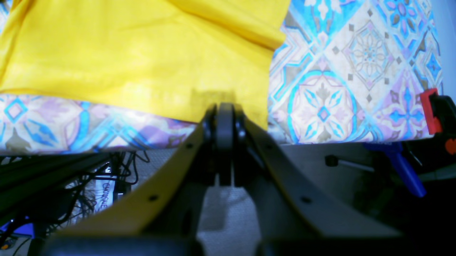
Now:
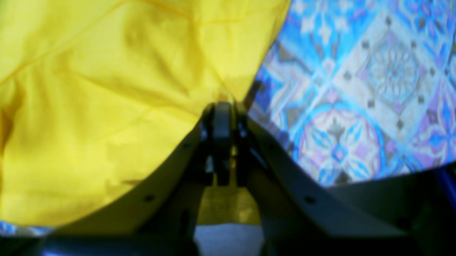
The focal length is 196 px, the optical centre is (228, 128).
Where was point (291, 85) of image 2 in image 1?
[292, 48]
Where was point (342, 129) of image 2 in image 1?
[327, 93]
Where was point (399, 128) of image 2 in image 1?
[368, 101]
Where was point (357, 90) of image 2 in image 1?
[342, 64]
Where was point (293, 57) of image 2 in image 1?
[297, 25]
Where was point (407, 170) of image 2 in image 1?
[371, 136]
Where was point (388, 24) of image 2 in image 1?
[369, 15]
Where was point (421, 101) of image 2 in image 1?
[386, 82]
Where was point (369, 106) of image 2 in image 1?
[348, 78]
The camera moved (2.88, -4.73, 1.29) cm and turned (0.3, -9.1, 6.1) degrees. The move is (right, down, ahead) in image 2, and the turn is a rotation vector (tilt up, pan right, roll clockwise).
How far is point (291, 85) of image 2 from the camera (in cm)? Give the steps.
In image 1: (292, 48)
Lens distortion: small
With the camera's turn undone = (292, 48) rotated by (-0.3, 9.1, -6.1) degrees = (319, 36)
Shift in y = 36 − 85 = -49 px
Pixels from centre = 36 − 128 = -92 px
Depth = (focal length × move down − pixels from centre × move ahead) / shift = (196 × (-4.73) − (-92) × 1.29) / (-49) = (-927.08 − (-118.68)) / (-49) = -808.4 / (-49) = 16.5 cm
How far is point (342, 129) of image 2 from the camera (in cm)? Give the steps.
In image 1: (327, 93)
Lens distortion: small
With the camera's turn undone = (327, 93) rotated by (-0.3, 9.1, -6.1) degrees = (365, 78)
Shift in y = 78 − 129 = -51 px
Pixels from centre = 78 − 128 = -50 px
Depth = (focal length × move down − pixels from centre × move ahead) / shift = (196 × (-4.73) − (-50) × 1.29) / (-51) = (-927.08 − (-64.5)) / (-51) = -862.58 / (-51) = 16.9 cm
